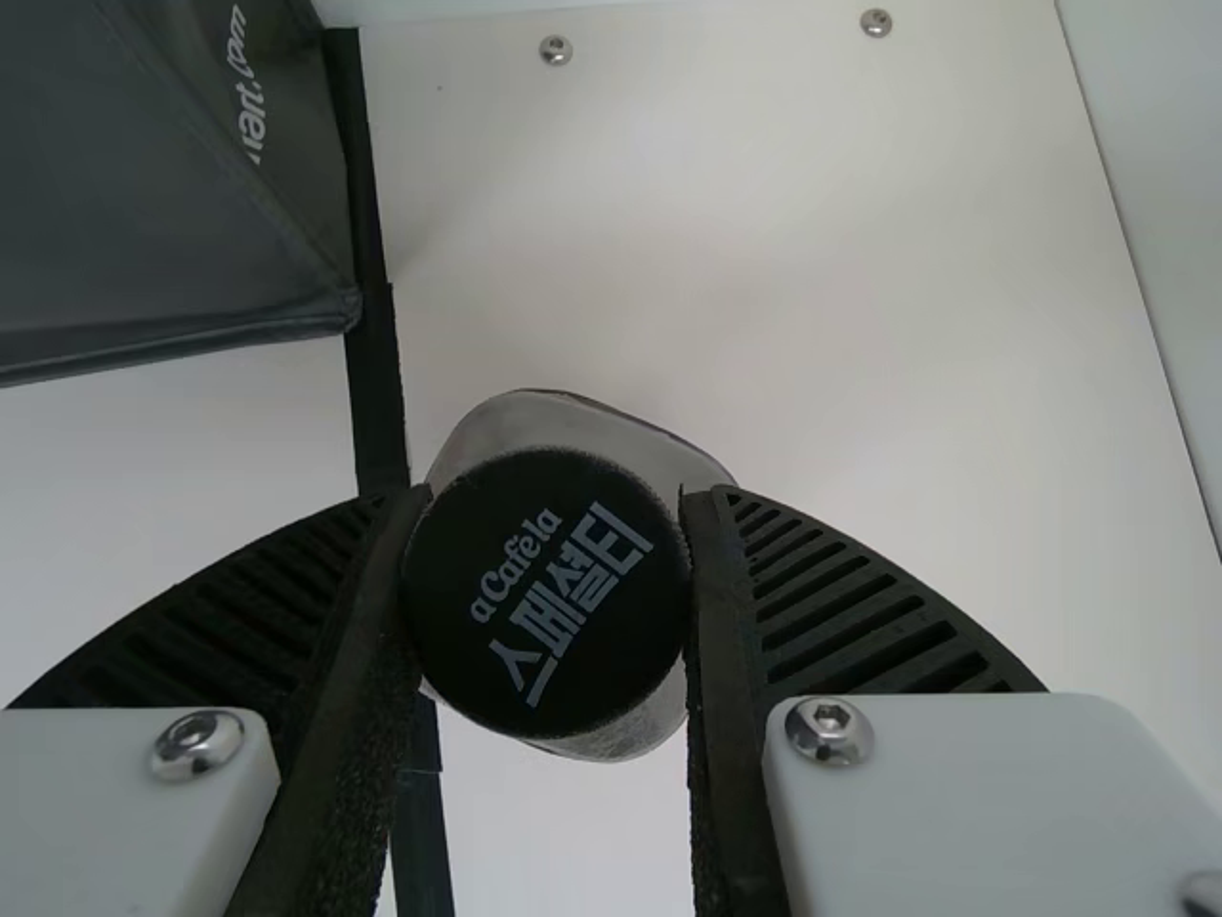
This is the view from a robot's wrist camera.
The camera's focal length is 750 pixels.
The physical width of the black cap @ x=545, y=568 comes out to 3.6 centimetres.
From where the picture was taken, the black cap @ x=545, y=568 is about 9.3 centimetres away.
